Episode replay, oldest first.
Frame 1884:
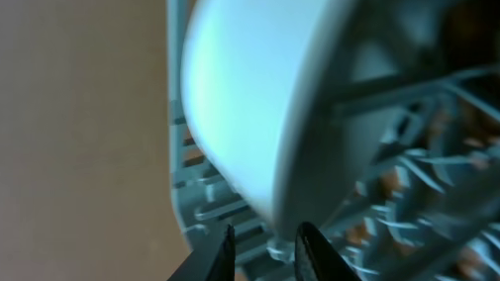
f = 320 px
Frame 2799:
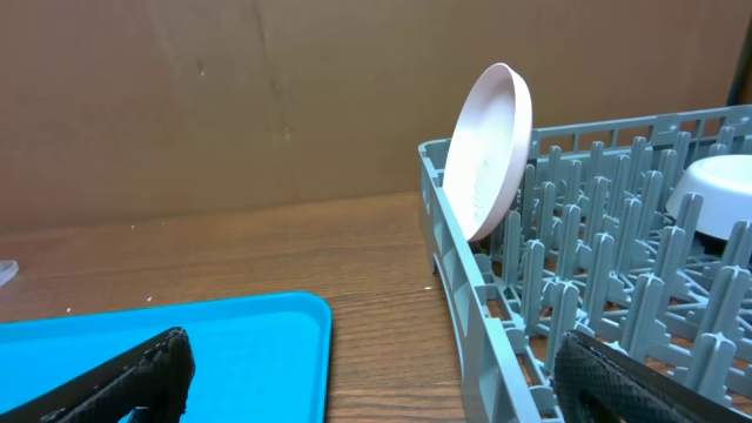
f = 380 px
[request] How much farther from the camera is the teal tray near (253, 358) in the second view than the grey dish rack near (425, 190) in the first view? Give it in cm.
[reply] 15.6 centimeters
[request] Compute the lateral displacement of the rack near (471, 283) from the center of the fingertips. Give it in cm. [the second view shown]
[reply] Right by 6.0 centimeters
